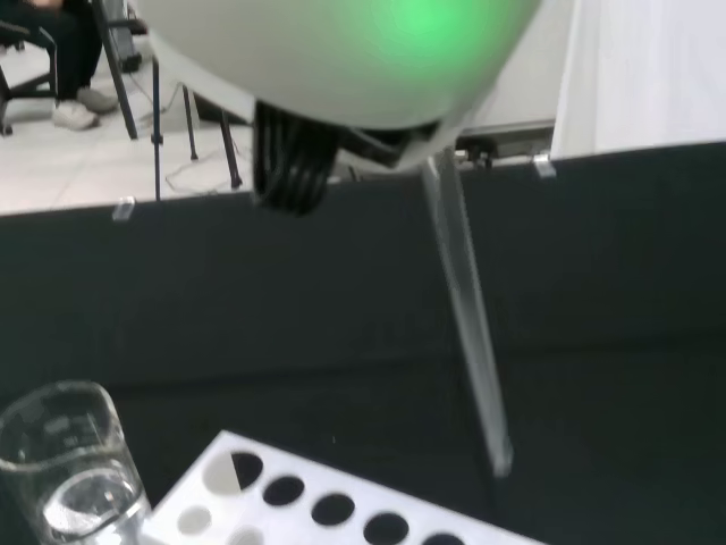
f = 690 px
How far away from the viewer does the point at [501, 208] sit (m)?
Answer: 0.759 m.
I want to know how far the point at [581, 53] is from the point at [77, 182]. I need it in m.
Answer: 2.099 m.
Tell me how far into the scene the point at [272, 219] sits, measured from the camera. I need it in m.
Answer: 0.777 m.
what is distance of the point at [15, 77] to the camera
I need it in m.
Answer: 3.695 m.
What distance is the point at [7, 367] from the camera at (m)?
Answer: 0.596 m.
